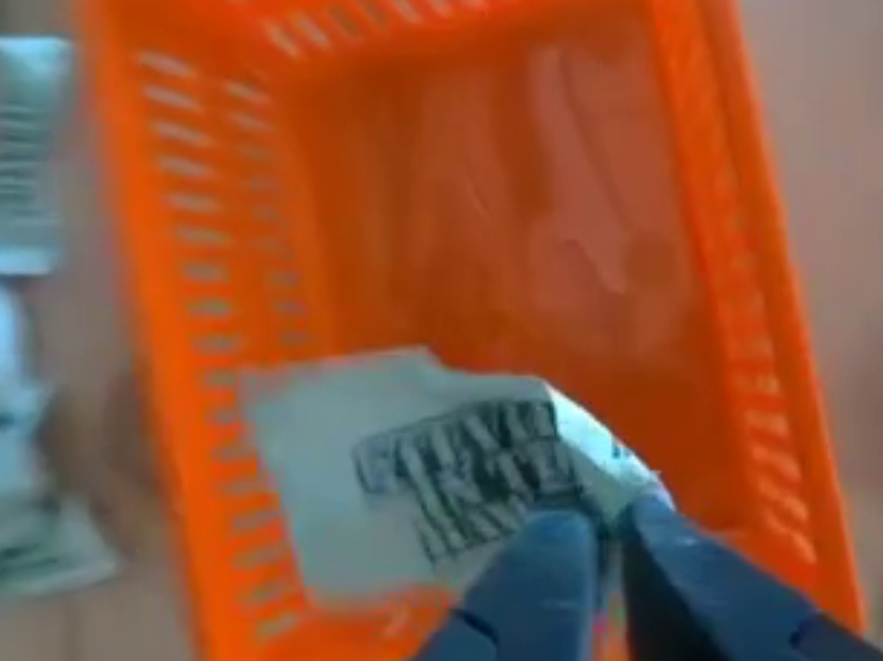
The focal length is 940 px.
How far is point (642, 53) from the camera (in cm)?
20.2
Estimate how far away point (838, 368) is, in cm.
19.8
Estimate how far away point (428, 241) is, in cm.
21.3
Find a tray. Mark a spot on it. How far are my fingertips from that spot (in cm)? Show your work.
Where the fingertips would meet: pixel (613, 529), depth ≈ 10.9 cm
Tray: pixel (238, 21), depth ≈ 19.3 cm
Ahead = object depth - fingertip depth = 19.3 - 10.9 = 8.4 cm
Right of the fingertips ≈ -6.9 cm
Down from the fingertips ≈ -9.0 cm
Distance = sqrt(ahead^2 + right^2 + down^2) = sqrt(8.4^2 + (-6.9)^2 + (-9.0)^2) = 14.1 cm
